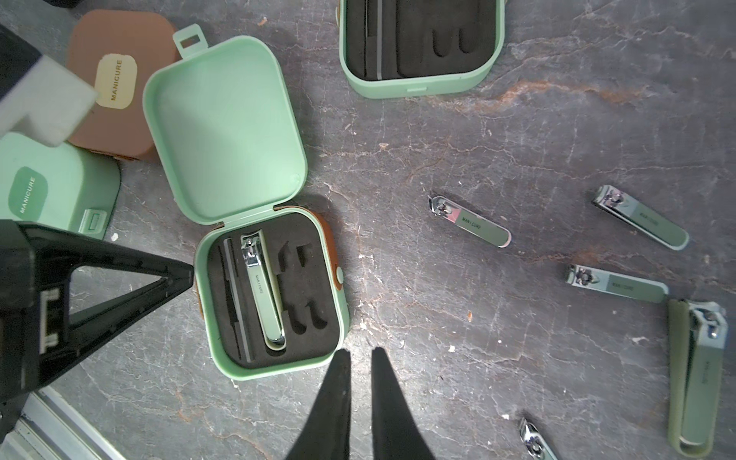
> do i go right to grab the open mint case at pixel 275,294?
No
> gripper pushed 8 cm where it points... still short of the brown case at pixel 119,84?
Yes
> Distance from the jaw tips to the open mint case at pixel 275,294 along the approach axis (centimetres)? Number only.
9.4
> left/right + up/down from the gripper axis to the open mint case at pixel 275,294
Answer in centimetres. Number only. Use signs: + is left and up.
[+6.9, -4.7]
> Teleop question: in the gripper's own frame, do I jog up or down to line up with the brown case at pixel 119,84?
up
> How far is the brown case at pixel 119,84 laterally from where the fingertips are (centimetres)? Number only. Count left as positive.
+20.0
